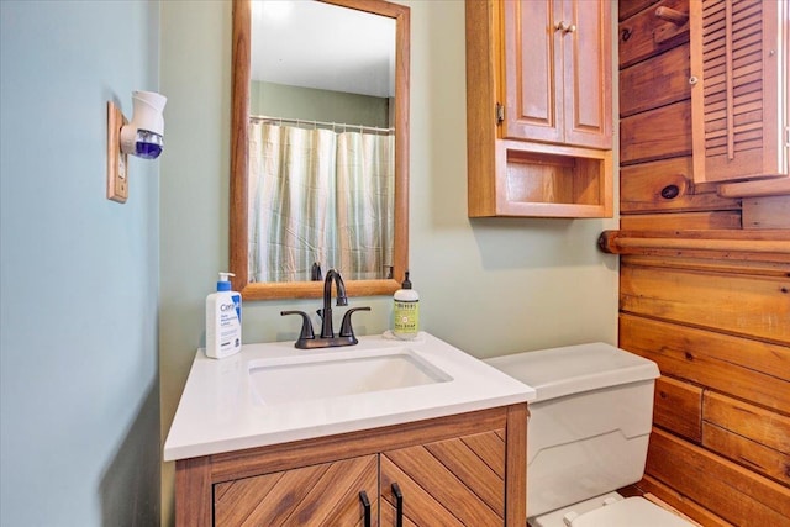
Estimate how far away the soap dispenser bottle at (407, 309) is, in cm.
116.2
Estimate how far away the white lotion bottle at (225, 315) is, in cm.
98.6
